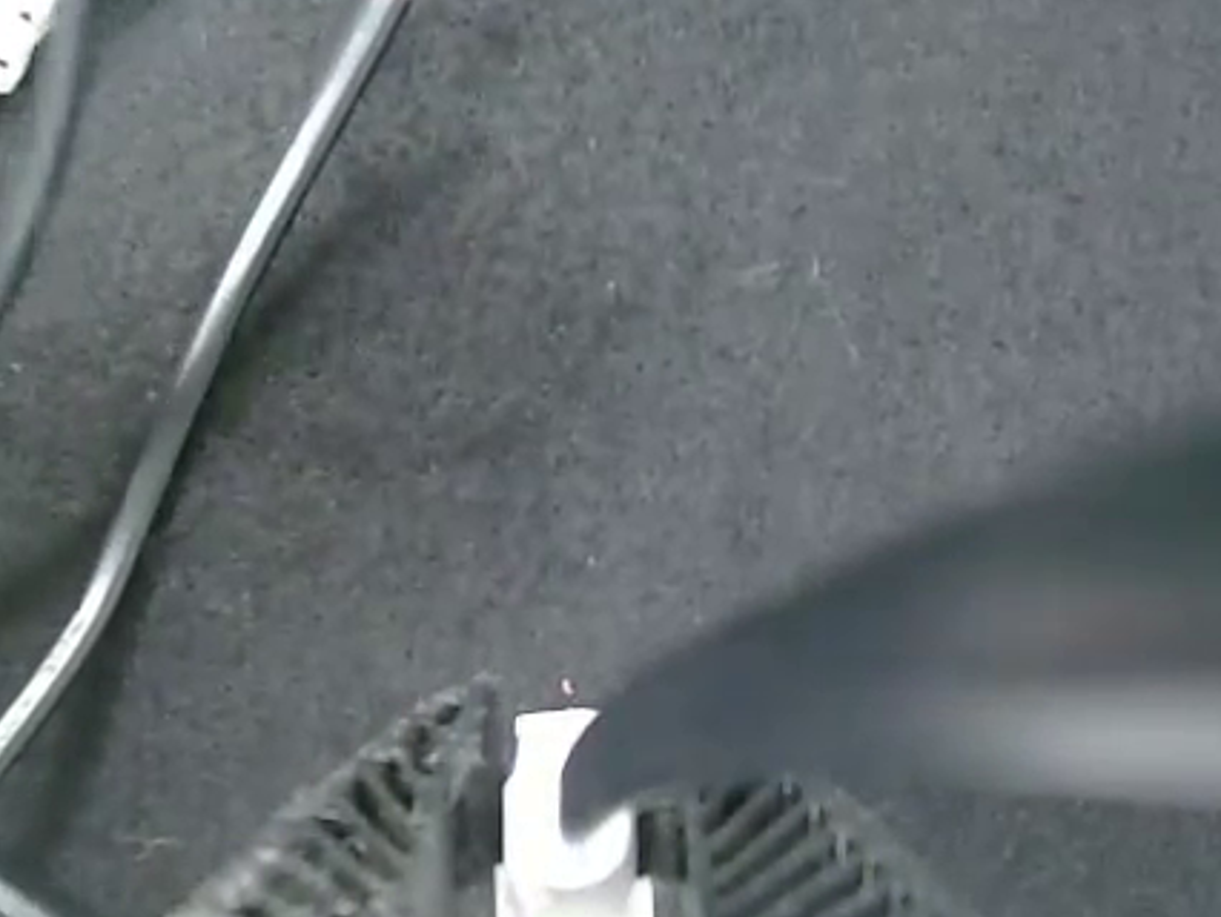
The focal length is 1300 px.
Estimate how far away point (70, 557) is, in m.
0.171
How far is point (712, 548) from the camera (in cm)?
16.6
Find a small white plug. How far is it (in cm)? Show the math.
Position in the image: (560, 886)
Edge pixels: (504, 845), (635, 839)
Size in the image = √((635 - 504)² + (845 - 839)²) = 131 px
Real size ≈ 1.2 cm
Depth = focal length · real size / size in the image = 1300 · 1.2 / 131 = 11.9 cm
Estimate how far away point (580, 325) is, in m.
0.169
